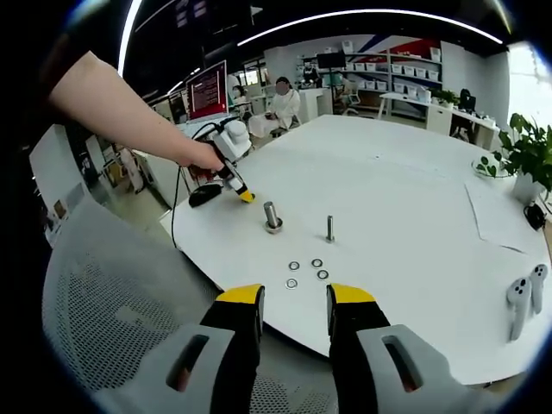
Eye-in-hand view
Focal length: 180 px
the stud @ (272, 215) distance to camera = 13.8 inches
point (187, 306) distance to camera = 10.3 inches
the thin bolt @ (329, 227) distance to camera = 12.2 inches
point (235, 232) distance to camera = 15.4 inches
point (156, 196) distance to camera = 91.1 inches
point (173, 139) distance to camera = 10.4 inches
